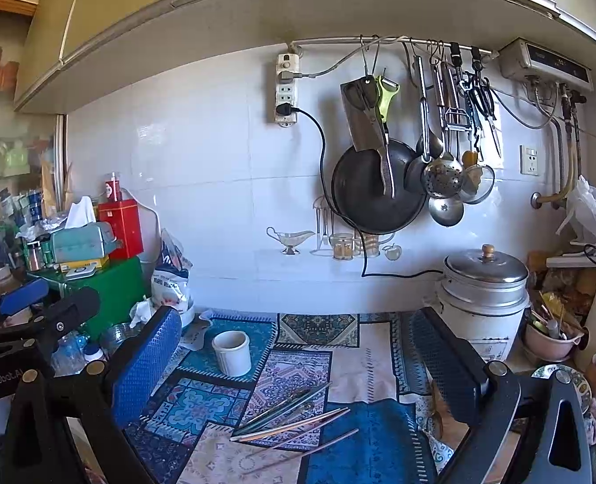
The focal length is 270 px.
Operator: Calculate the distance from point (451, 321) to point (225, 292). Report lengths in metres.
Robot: 0.656 m
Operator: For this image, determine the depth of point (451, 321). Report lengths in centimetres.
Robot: 53.1 cm
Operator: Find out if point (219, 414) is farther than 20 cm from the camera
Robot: yes
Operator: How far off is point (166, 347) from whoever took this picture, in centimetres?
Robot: 9.8 cm
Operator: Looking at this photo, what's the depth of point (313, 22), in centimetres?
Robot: 48.5 cm
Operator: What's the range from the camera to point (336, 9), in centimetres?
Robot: 42.3 cm
